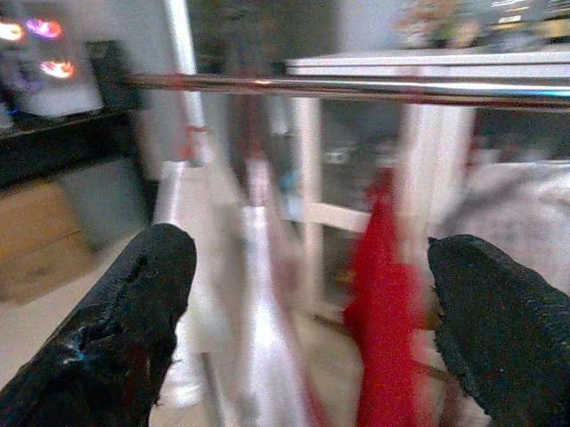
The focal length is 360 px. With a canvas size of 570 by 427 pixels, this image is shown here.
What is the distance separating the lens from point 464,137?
77.7 cm

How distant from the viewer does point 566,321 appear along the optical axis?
6.1cm

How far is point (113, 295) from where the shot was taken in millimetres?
65

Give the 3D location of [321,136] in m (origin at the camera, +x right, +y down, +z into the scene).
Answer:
(0.101, -0.204, 1.007)

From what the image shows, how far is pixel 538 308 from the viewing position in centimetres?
6.4

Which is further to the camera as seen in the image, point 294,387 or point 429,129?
point 429,129

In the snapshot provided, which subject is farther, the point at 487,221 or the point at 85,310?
the point at 487,221

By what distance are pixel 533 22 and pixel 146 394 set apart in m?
1.134

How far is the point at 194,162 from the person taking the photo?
0.480 m

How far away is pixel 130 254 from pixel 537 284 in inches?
3.27

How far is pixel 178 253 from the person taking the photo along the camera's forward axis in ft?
0.293

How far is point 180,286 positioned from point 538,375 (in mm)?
74

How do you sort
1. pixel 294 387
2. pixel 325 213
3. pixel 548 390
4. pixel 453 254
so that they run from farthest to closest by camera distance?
pixel 325 213, pixel 294 387, pixel 453 254, pixel 548 390

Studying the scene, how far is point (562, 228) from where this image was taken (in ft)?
0.826

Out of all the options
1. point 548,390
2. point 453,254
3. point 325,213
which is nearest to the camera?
point 548,390

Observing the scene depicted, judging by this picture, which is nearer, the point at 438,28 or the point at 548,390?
the point at 548,390

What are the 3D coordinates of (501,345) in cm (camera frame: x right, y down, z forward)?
(4.3, 2.7, 7.1)

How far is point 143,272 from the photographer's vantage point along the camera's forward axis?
0.245 ft

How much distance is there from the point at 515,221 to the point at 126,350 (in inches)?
13.48

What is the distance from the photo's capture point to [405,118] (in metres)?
0.831

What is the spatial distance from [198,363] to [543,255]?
0.358 m

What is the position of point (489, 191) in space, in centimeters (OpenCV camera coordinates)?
(21.0, -1.8, 36.8)
